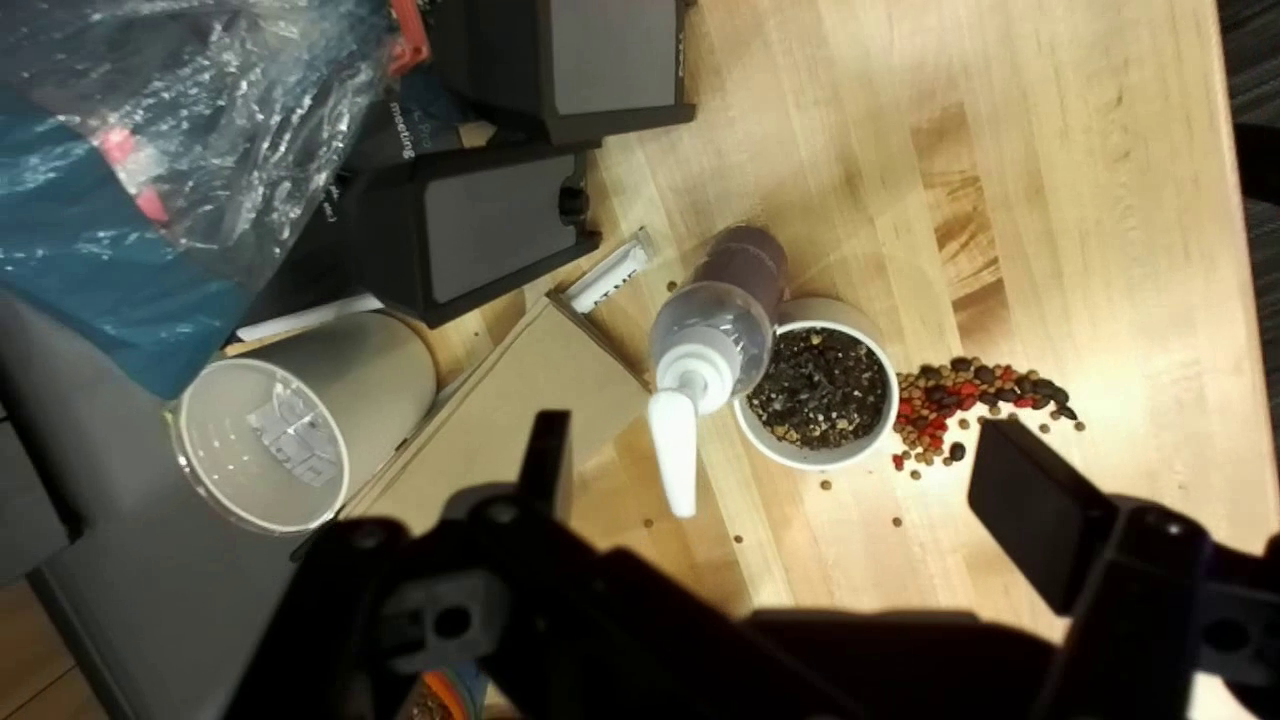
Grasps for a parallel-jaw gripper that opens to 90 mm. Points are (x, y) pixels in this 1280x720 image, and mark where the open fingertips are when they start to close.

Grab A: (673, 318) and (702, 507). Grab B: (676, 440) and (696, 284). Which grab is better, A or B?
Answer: A

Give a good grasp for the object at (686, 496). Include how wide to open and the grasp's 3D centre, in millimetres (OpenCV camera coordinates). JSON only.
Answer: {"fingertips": [[640, 417], [744, 416]], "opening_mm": 35, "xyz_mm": [17, 19, 243]}

